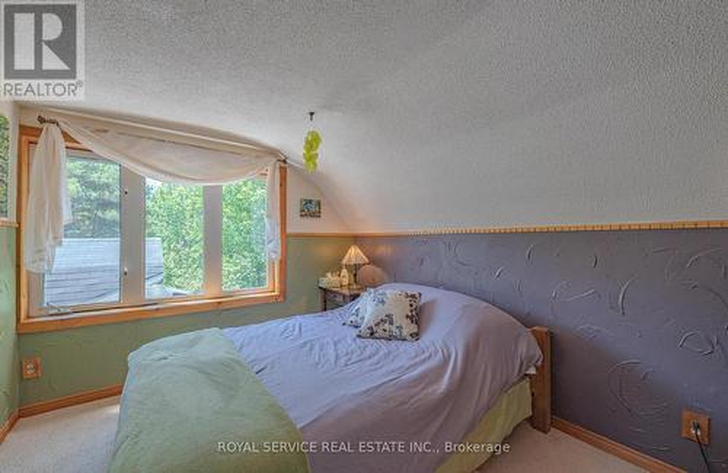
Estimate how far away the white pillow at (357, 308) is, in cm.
253.1
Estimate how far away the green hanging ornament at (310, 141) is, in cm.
201.4
